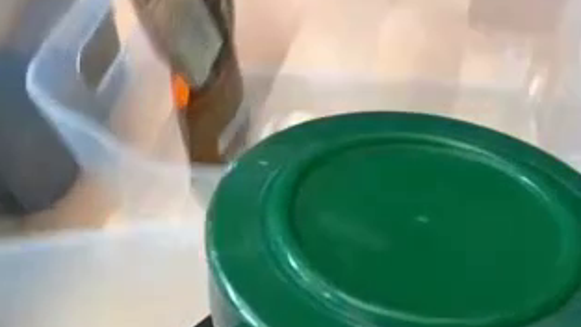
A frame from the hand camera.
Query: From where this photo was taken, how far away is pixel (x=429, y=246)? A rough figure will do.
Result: 6 cm
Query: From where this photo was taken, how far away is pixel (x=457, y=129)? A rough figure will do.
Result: 8 cm
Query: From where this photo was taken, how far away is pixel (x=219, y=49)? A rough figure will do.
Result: 26 cm
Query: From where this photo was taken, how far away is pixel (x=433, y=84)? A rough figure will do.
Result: 32 cm
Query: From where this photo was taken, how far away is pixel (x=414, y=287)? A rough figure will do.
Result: 6 cm
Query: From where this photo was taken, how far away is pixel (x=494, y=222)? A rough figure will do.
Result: 7 cm
